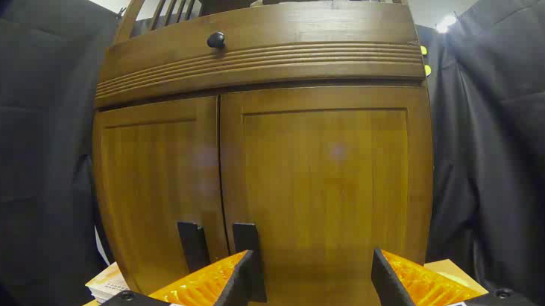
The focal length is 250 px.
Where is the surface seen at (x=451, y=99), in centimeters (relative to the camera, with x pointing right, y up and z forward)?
(85.5, 30.6, 89.5)

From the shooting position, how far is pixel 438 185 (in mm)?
893

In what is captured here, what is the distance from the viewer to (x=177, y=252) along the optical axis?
0.336 meters

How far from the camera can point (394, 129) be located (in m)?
0.261

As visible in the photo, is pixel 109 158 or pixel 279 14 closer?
pixel 279 14

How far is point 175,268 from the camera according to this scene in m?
0.340

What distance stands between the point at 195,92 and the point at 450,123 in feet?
3.633

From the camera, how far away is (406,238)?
0.260 m

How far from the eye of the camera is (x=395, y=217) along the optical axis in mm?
263

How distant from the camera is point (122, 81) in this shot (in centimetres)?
35.1

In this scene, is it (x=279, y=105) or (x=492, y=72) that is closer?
(x=279, y=105)

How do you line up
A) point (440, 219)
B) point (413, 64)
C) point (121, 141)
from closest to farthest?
point (413, 64) < point (121, 141) < point (440, 219)

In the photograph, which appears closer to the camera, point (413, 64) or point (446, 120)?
point (413, 64)

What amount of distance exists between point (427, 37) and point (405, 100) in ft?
3.851

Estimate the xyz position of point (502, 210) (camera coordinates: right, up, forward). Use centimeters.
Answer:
(87.1, -26.1, 57.6)

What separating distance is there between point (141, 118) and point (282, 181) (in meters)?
0.251

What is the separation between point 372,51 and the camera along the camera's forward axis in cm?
26.4

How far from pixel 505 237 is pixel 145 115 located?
1188mm

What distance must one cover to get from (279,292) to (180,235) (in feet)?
0.567

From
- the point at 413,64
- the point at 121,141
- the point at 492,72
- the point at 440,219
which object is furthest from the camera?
the point at 440,219

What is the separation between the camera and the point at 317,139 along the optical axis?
0.930 feet

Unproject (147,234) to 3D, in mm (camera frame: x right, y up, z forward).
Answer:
(-221, -153, 348)

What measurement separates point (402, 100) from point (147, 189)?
39.5 centimetres
